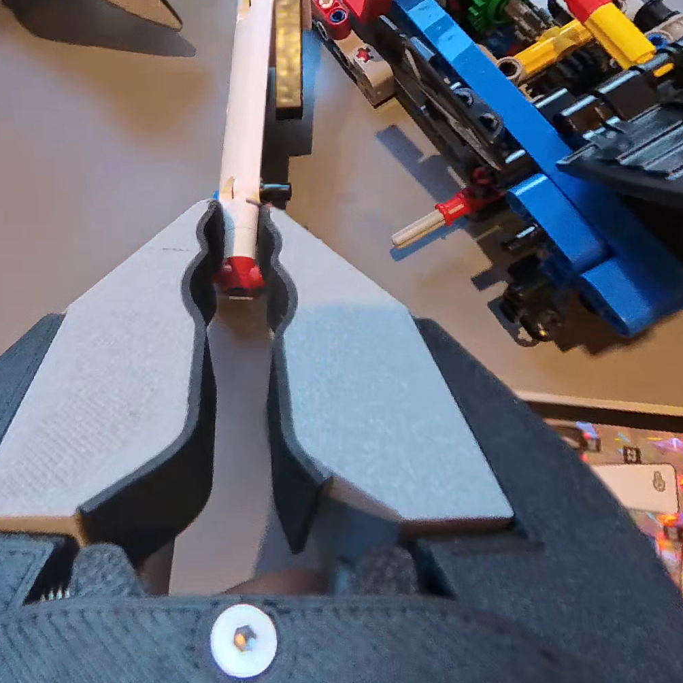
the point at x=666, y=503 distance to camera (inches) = 6.3
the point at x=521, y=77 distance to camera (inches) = 6.2
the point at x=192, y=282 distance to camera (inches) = 4.0
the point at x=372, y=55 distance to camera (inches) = 7.0
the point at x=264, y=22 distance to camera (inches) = 5.9
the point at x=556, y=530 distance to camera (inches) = 2.9
